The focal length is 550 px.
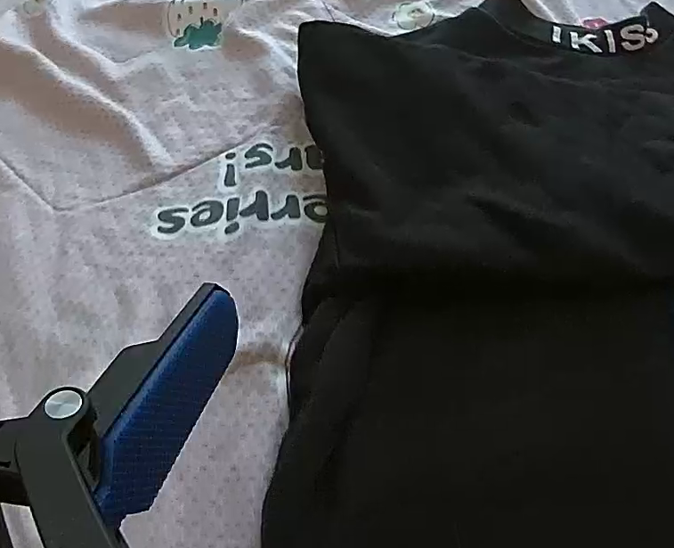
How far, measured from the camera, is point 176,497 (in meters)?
0.19

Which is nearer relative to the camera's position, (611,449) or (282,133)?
(611,449)

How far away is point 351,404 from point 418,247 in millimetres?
68

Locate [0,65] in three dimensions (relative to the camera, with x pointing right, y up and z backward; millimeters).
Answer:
(-240, 121, -307)

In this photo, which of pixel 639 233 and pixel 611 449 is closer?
pixel 611 449

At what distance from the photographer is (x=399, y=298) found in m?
0.22

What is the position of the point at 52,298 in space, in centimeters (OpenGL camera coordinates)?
(-13.7, -1.9, -24.0)

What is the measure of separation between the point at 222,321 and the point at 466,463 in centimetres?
11.2

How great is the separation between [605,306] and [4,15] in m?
0.43

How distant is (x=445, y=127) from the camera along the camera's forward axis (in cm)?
25.6

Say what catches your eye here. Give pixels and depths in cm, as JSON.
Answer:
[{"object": "pale pink strawberry-print sheet", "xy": [190, 73], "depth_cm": 32.4}]

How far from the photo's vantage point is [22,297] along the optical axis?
0.787ft

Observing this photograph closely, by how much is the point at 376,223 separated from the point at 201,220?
0.293 ft

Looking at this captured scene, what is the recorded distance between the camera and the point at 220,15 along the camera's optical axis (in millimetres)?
341

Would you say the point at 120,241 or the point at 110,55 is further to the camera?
the point at 110,55

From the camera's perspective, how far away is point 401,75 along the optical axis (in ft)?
0.88

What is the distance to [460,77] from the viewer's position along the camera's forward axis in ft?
0.89

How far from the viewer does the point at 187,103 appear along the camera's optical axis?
31.0 cm
